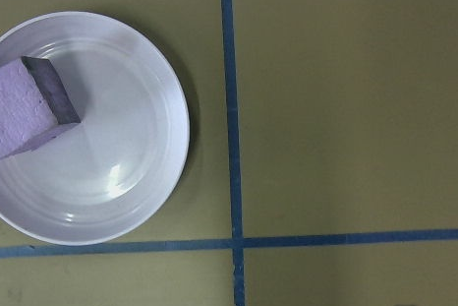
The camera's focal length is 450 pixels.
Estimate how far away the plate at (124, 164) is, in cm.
38.2
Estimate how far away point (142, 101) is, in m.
0.404
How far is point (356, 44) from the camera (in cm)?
39.7
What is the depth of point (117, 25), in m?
0.382
